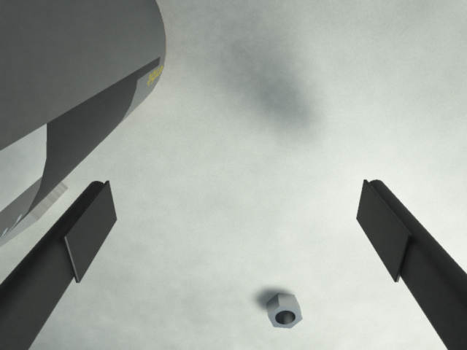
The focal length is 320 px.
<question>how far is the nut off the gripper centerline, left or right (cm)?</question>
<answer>right 3.2</answer>
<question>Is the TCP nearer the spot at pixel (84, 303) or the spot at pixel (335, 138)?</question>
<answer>spot at pixel (335, 138)</answer>
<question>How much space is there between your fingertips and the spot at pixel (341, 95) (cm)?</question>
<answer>6.8</answer>
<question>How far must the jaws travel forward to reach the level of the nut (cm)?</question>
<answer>3.1</answer>
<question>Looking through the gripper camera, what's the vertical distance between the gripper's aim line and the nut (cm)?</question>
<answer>down 10.6</answer>
